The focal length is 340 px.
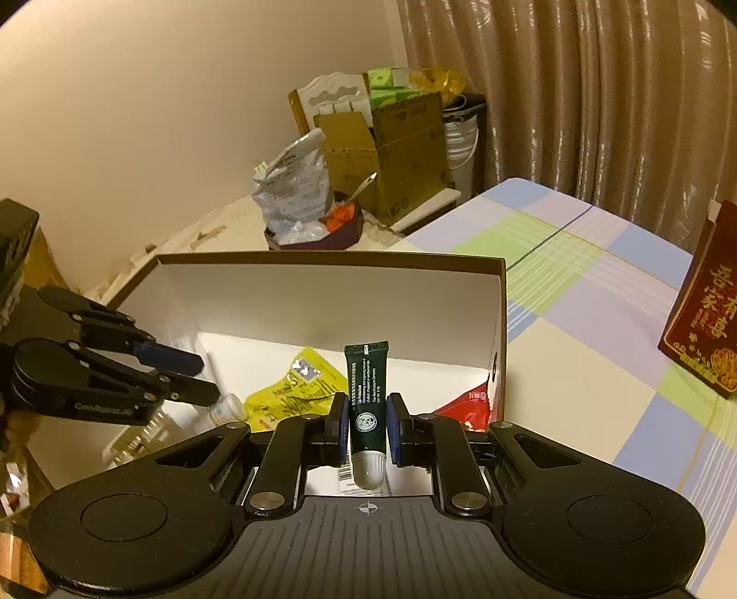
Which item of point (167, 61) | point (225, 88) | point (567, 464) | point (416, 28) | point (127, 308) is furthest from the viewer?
point (416, 28)

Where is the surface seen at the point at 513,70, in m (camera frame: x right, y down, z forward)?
(0.624, -1.058, 1.077)

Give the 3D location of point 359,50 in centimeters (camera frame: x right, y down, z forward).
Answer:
(-3.8, -138.7, 138.0)

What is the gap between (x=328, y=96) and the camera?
115.1 centimetres

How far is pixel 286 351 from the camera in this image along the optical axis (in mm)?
344

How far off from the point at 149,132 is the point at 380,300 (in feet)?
4.67

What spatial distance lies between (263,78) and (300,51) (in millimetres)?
230

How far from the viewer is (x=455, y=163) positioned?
1296mm

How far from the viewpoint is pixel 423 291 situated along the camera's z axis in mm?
244

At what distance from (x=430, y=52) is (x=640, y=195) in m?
1.20

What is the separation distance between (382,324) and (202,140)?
1417mm

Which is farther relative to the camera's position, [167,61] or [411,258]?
[167,61]

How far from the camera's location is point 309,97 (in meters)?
1.11

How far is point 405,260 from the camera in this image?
9.08 inches

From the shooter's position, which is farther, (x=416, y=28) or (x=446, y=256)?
(x=416, y=28)

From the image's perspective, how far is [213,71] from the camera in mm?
1068

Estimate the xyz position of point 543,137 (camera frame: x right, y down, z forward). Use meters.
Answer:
(0.720, -0.743, 1.126)

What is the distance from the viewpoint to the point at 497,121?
1255mm

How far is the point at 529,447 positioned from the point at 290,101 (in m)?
1.36

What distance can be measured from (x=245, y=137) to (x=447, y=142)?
0.88 metres

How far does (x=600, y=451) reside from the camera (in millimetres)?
208

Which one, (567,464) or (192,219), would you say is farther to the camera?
(192,219)

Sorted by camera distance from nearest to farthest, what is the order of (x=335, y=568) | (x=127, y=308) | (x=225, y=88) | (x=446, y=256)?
(x=335, y=568)
(x=446, y=256)
(x=127, y=308)
(x=225, y=88)
